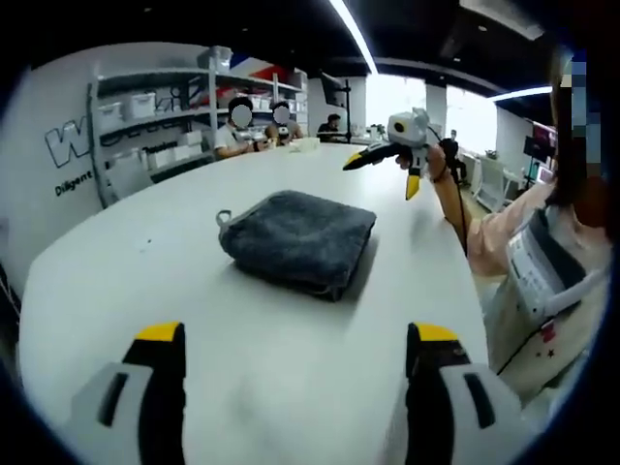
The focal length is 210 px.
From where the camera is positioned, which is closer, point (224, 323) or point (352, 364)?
point (352, 364)

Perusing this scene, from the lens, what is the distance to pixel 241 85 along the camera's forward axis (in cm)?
285.1

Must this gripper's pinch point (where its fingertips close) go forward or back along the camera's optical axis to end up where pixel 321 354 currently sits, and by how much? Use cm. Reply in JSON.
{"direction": "forward", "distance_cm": 4.5}

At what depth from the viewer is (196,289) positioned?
240 millimetres

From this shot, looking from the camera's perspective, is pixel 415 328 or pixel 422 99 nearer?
pixel 415 328

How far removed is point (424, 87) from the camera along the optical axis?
3773 mm

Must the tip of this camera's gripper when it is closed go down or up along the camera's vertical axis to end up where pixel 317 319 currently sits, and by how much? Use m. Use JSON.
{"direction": "down", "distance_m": 0.044}

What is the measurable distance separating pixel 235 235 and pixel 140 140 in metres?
2.657

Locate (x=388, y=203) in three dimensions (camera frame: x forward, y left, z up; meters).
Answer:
(0.484, -0.216, 0.071)

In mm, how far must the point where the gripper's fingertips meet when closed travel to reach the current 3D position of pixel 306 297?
114

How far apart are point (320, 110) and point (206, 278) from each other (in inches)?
238.70

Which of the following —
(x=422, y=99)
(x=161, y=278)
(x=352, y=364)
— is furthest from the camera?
(x=422, y=99)

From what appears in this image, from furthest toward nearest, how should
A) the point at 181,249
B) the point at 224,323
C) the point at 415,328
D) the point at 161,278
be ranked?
1. the point at 181,249
2. the point at 161,278
3. the point at 224,323
4. the point at 415,328

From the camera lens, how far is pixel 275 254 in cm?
23.0

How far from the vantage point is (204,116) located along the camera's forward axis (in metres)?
2.437

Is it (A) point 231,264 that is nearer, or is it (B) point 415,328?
(B) point 415,328

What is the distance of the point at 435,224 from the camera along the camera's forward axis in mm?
391

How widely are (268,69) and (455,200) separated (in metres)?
5.126

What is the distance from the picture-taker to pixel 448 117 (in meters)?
3.863

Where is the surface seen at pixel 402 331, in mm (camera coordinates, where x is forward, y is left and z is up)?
(182, -106, -108)

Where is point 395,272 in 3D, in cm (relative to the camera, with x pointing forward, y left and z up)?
(26.6, -13.1, -5.9)

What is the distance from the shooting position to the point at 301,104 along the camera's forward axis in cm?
462.6

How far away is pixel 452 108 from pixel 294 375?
6404 mm

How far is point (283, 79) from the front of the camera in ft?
13.738

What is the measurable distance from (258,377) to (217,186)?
623mm

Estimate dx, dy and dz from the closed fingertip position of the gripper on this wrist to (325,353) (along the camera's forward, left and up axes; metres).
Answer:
(0.046, -0.023, -0.066)

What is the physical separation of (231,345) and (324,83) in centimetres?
215.0
